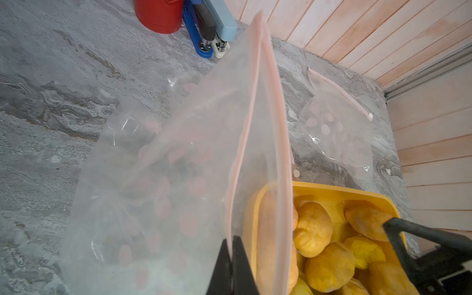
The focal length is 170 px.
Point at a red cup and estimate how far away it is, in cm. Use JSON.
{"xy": [158, 13], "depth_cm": 29.4}
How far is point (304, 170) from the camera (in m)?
0.373
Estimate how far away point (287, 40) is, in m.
0.463
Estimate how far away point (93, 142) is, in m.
0.246
